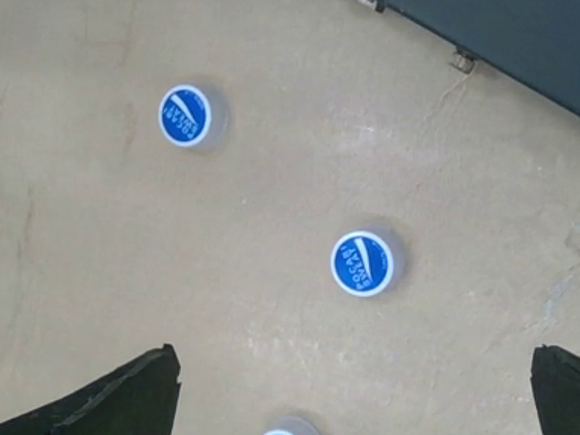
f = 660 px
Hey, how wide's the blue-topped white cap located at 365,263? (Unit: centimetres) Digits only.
2.8
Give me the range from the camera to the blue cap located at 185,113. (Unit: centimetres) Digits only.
30.9
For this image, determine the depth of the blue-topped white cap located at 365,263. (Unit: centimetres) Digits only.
28.7
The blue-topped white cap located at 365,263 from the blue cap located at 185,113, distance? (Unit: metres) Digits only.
0.110
